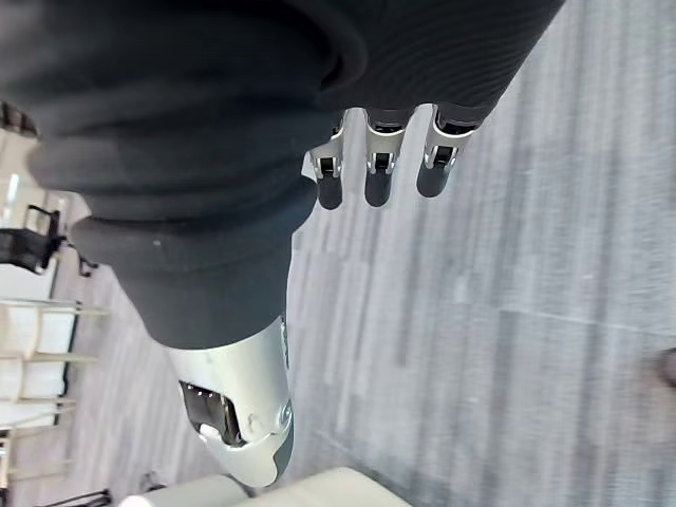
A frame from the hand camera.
Let me know the depth of the spot at pixel (265, 250). Give it in cm. No need to be exact. Return JSON.
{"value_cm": 6}
Let me know the depth of the spot at pixel (598, 174). Give it in cm. No need to be exact. Return JSON.
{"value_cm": 59}
The spot at pixel (442, 247) or the spot at pixel (564, 227), which one's closer? Return JSON.
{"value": "spot at pixel (564, 227)"}
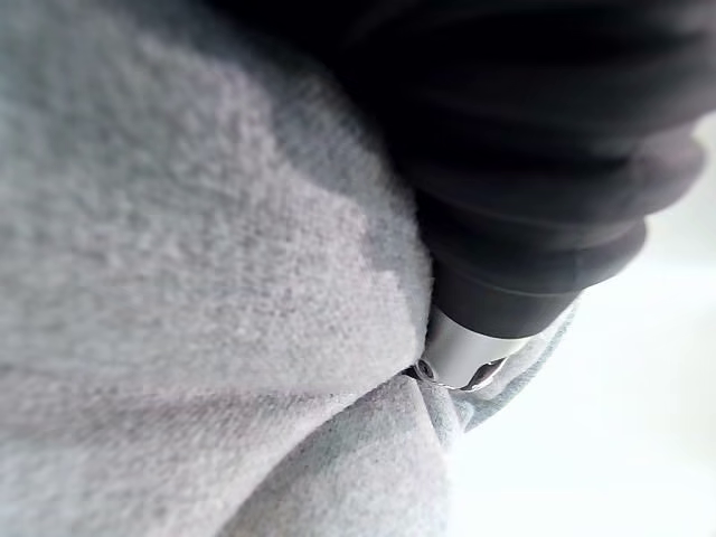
Let me know the depth of the spot at pixel (21, 55). Give it in cm. No need to be exact. Return JSON.
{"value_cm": 3}
Let me know the depth of the spot at pixel (284, 203). Give it in cm. No need to be exact. Return JSON.
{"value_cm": 6}
The spot at pixel (180, 260) or the spot at pixel (337, 430), which one's closer? Return JSON.
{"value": "spot at pixel (180, 260)"}
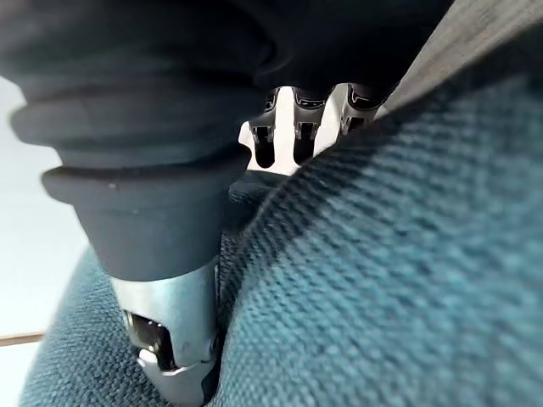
Let me know the depth of the spot at pixel (307, 64). Give it in cm. No need to be exact. Return JSON.
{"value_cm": 8}
Let me know the depth of the spot at pixel (32, 381). Give it in cm. No need to be exact. Return JSON.
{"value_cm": 7}
